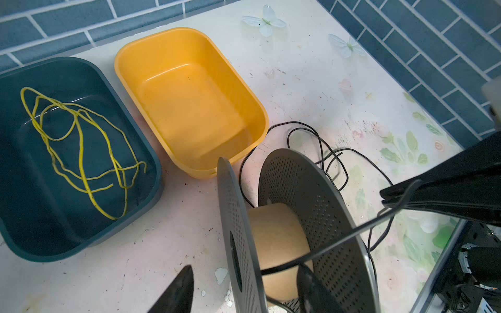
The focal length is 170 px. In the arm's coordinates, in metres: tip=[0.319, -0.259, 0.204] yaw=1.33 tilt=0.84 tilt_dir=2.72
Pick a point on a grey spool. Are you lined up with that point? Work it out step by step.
Grey spool: at (294, 184)
Spot straight below the gripper: (217, 253)
Error right in the image ≈ 0.057 m
Error up in the image ≈ 0.060 m
Image right, in the arm's axes = (cos(yaw), sin(yaw)) = (cos(1.33), sin(1.33)) = (0.238, 0.971)
Image up, in the arm's axes = (-sin(yaw), cos(yaw)) = (-0.971, 0.238)
Move = error right × image right + error up × image up = 0.057 × (0.238, 0.971) + 0.060 × (-0.971, 0.238) = (-0.045, 0.070) m
Goal = tip + move = (0.319, -0.259) + (-0.045, 0.070) = (0.274, -0.189) m
Distance to move = √((-0.045)² + 0.070²) = 0.083 m
Lined up (within 0.02 m)? 0.083 ≥ 0.02, so no
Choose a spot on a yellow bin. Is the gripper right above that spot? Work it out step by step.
Yellow bin: at (204, 113)
Spot straight below the gripper: (217, 253)
Error right in the image ≈ -0.036 m
Error up in the image ≈ 0.230 m
Image right, in the arm's axes = (cos(yaw), sin(yaw)) = (cos(1.33), sin(1.33)) = (0.238, 0.971)
Image up, in the arm's axes = (-sin(yaw), cos(yaw)) = (-0.971, 0.238)
Move = error right × image right + error up × image up = -0.036 × (0.238, 0.971) + 0.230 × (-0.971, 0.238) = (-0.232, 0.020) m
Goal = tip + move = (0.319, -0.259) + (-0.232, 0.020) = (0.087, -0.239) m
Distance to move = √((-0.232)² + 0.020²) = 0.233 m
Lined up (within 0.02 m)? 0.233 ≥ 0.02, so no
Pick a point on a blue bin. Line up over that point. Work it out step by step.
Blue bin: at (51, 220)
Spot straight below the gripper: (217, 253)
Error right in the image ≈ -0.224 m
Error up in the image ≈ 0.044 m
Image right, in the arm's axes = (cos(yaw), sin(yaw)) = (cos(1.33), sin(1.33)) = (0.238, 0.971)
Image up, in the arm's axes = (-sin(yaw), cos(yaw)) = (-0.971, 0.238)
Move = error right × image right + error up × image up = -0.224 × (0.238, 0.971) + 0.044 × (-0.971, 0.238) = (-0.096, -0.207) m
Goal = tip + move = (0.319, -0.259) + (-0.096, -0.207) = (0.223, -0.466) m
Distance to move = √((-0.096)² + (-0.207)²) = 0.228 m
Already lined up (within 0.02 m)? 0.228 ≥ 0.02, so no
